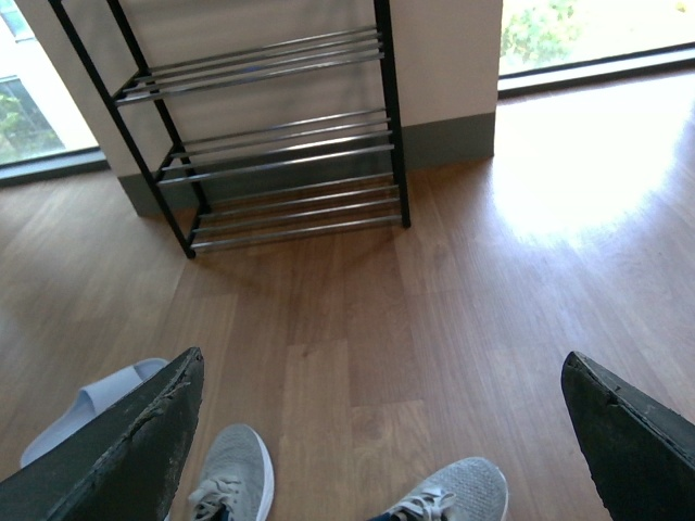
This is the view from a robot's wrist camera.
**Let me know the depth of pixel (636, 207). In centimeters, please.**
86.3

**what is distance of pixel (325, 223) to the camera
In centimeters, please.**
98.1

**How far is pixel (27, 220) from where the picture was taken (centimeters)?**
121.1

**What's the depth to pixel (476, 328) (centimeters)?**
69.7

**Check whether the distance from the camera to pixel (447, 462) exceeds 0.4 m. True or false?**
true

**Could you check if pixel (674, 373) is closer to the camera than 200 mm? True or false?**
false

